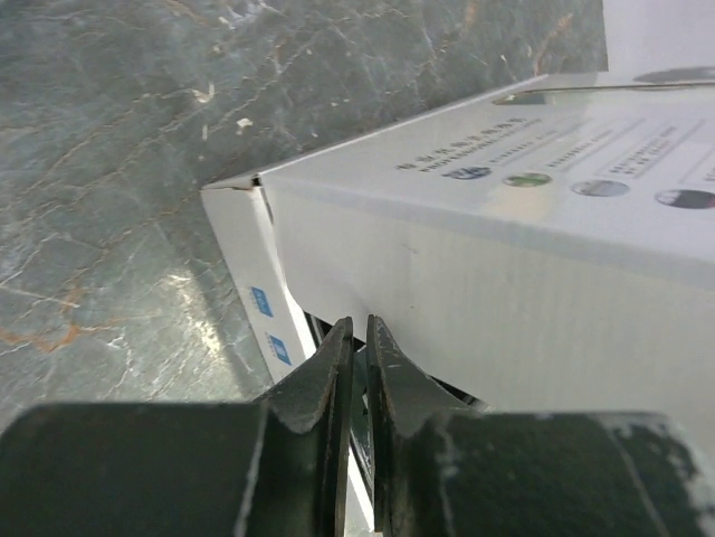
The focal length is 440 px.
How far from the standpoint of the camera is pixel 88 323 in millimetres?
198

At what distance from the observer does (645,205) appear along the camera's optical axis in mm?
102

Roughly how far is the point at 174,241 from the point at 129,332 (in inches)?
1.94

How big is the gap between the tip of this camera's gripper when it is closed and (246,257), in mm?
86

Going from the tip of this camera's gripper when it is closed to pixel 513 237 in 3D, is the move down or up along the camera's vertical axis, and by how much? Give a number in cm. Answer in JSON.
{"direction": "up", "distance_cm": 2.6}

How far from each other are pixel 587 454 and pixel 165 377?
0.752 ft

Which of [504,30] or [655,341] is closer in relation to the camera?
[655,341]

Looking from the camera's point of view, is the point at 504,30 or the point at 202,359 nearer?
the point at 202,359

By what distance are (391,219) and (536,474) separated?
0.340 feet

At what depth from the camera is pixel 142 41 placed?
20.0 cm

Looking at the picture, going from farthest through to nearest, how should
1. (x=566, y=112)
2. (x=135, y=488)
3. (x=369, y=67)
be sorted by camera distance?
(x=369, y=67) > (x=566, y=112) > (x=135, y=488)

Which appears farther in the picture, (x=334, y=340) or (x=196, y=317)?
(x=196, y=317)

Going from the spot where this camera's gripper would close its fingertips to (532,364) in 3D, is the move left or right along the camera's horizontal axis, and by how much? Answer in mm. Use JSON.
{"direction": "right", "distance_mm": 45}

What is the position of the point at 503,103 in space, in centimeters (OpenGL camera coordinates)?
(8.4, 10.1, -26.3)

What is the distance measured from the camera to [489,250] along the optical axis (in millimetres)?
108

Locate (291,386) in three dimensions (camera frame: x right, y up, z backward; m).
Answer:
(-0.014, -0.023, -0.087)

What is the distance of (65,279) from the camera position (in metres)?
0.19

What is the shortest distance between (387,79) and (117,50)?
0.553 feet

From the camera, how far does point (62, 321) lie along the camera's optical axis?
0.626 feet

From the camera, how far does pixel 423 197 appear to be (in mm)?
127

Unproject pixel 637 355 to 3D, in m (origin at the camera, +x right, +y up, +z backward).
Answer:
(0.058, -0.018, -0.091)

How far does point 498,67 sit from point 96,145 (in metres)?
0.33

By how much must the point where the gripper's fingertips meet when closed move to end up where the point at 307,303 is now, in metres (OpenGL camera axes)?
(-0.022, 0.004, -0.039)

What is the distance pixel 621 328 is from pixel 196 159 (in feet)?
0.67

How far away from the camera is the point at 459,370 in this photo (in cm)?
13.1

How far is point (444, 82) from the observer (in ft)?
1.11

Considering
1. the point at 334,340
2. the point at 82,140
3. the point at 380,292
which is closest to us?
the point at 334,340
